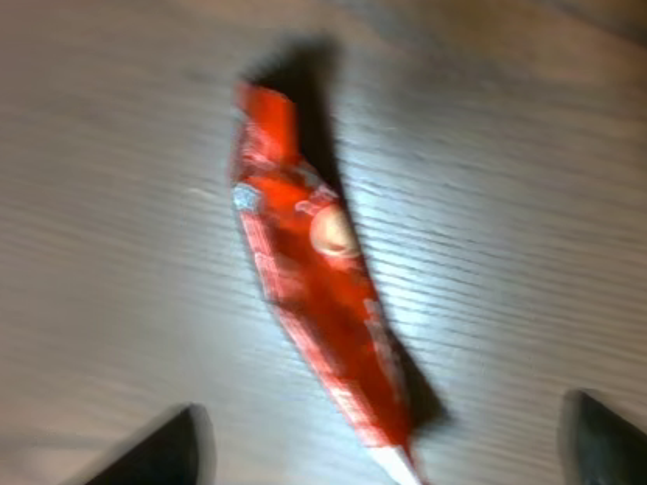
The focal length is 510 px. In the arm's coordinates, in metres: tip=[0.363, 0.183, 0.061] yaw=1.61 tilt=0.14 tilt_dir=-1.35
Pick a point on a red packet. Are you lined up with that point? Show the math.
Red packet: pixel (319, 288)
Where the gripper would land: (408, 266)
Gap right in the picture ≈ -0.025 m
Gap up in the picture ≈ -0.001 m
Picture right, in the arm's axes = (cos(yaw), sin(yaw)) = (cos(1.61), sin(1.61)) = (-0.039, 0.999)
Picture up, in the arm's axes = (-sin(yaw), cos(yaw)) = (-0.999, -0.039)
Move = gap right × picture right + gap up × picture up = -0.025 × (-0.039, 0.999) + (-0.001) × (-0.999, -0.039) = (0.002, -0.025) m
New position = tip + move = (0.363, 0.183) + (0.002, -0.025) = (0.365, 0.158) m
Length of the move = √(0.002² + (-0.025)²) = 0.025 m
Lined up (within 0.02 m)? 0.025 ≥ 0.02, so no
